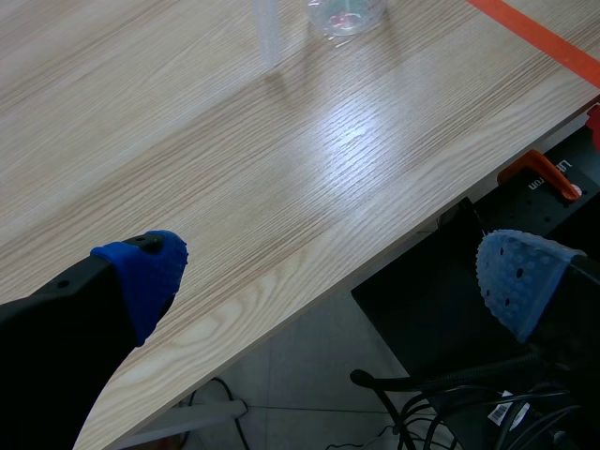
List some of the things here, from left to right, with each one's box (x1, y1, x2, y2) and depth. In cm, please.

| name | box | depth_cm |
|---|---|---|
| orange tape strip | [467, 0, 600, 88] | 28.1 |
| orange clamp handle | [497, 150, 581, 201] | 47.2 |

